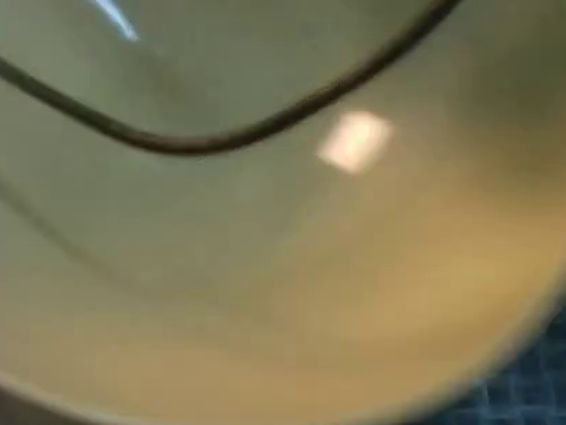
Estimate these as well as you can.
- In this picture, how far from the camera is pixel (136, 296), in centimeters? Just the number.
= 37.9
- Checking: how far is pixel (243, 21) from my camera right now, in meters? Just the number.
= 0.399
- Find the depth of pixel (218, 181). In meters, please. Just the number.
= 0.404
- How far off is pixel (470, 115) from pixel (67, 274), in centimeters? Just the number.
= 12.9
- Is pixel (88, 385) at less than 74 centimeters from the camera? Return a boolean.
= True
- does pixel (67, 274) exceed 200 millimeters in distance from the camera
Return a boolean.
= True
